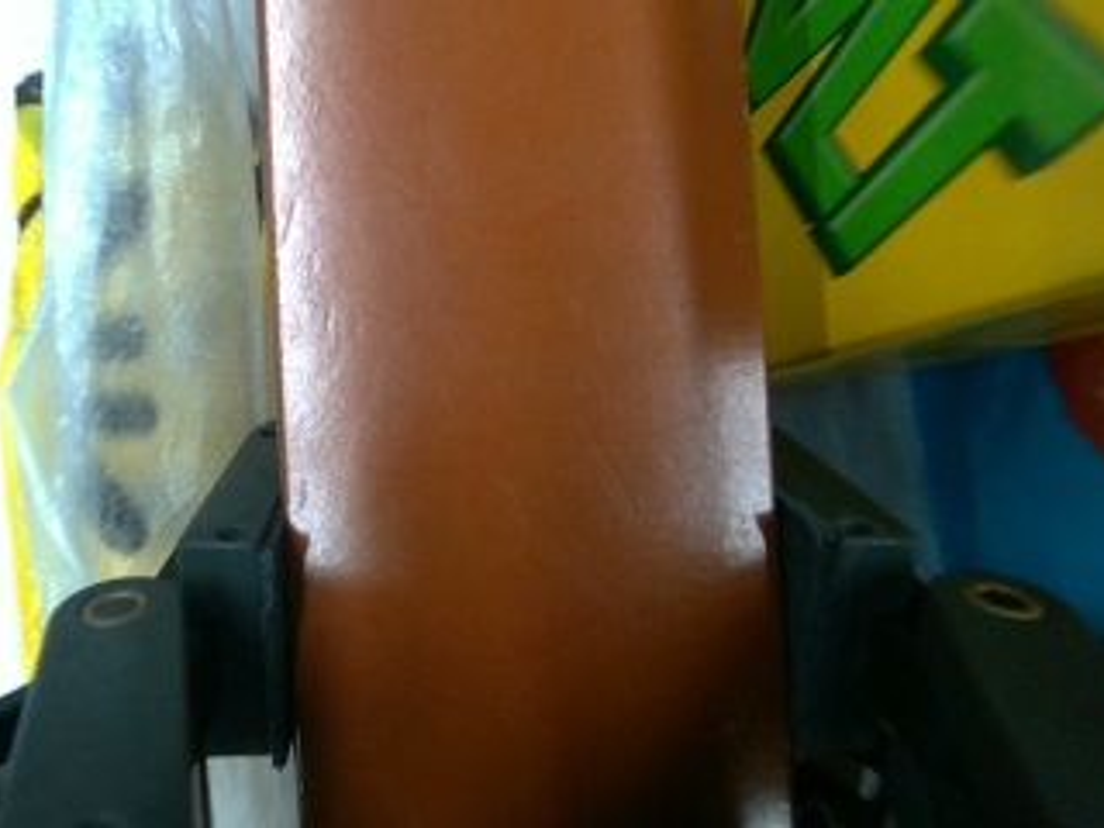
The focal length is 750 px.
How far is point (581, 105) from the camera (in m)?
0.070
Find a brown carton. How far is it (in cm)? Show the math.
Pixel: (515, 415)
Edges: (285, 426), (764, 398)
Size in pixels = sqrt((764 - 285)^2 + (426 - 398)^2) = 480 px
Actual size: about 4.5 cm
Depth = focal length * actual size / size in pixels = 750 * 4.5 / 480 = 7.0 cm
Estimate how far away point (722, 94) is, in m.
0.071
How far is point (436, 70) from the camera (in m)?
0.070
